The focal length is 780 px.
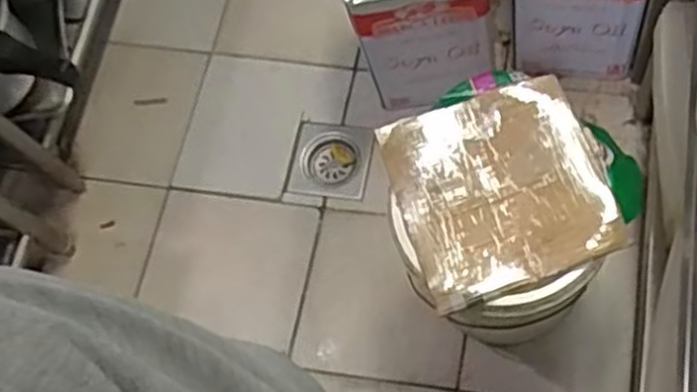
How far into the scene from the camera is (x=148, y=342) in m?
0.243

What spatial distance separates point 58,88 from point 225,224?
0.357m

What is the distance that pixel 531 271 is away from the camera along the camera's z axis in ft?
3.286

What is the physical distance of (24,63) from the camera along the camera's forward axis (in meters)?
1.318

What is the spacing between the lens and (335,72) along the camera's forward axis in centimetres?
158.6

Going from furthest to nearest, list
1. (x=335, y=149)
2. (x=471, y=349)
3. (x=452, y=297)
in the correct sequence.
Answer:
(x=335, y=149)
(x=471, y=349)
(x=452, y=297)

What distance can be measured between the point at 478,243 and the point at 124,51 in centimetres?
96.1

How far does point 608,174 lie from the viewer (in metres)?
1.007

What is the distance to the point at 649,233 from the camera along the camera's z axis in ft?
4.020

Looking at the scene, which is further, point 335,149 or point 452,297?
point 335,149

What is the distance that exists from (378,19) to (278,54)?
44.7 cm

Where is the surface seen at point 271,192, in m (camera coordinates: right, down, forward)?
(-0.136, -0.006, 1.506)

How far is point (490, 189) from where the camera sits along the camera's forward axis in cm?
104.5

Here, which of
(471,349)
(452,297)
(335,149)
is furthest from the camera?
(335,149)

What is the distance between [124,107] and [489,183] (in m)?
0.863

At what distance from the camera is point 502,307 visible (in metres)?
0.994

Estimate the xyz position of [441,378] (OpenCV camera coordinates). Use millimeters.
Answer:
(160, 311, 1318)

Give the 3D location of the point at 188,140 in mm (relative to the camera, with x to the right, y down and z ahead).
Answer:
(-309, -112, 1639)

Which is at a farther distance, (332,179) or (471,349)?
(332,179)

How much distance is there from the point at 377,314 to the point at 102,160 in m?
0.636

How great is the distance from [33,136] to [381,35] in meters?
0.623

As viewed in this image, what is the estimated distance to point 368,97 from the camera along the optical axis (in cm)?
159.1
